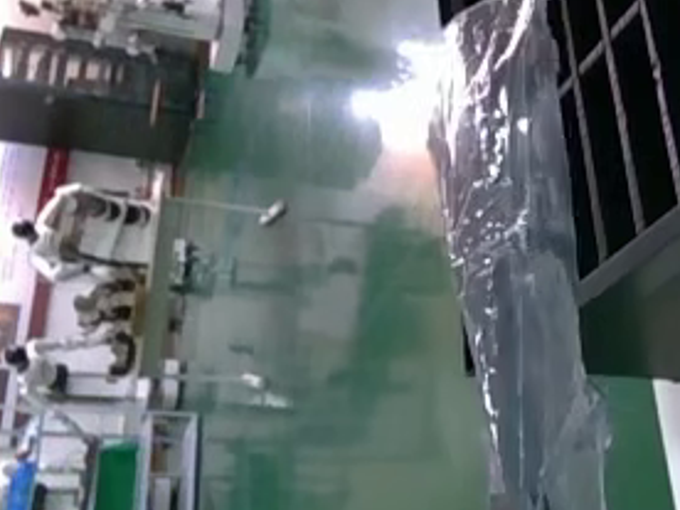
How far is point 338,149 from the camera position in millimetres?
4631

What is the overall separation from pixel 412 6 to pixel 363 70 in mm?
609

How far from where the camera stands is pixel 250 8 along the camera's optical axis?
7.172 metres

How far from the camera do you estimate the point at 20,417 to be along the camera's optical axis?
8261 millimetres

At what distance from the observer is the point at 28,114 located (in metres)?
8.615

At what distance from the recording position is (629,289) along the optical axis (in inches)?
18.96

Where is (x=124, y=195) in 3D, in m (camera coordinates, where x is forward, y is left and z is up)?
(5.208, 1.093, 0.318)

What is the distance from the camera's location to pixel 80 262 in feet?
17.225

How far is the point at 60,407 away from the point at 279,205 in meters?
3.006

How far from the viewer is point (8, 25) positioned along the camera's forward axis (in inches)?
327.66

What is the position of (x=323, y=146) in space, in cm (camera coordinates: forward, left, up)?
(488.4, 6.8, 54.8)

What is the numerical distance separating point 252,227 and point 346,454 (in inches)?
99.81

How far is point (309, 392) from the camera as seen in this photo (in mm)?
4642

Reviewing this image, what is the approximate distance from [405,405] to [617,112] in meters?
3.000

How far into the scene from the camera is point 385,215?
389.0cm

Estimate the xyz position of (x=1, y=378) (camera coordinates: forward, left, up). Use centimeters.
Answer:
(835.9, 268.3, -96.7)
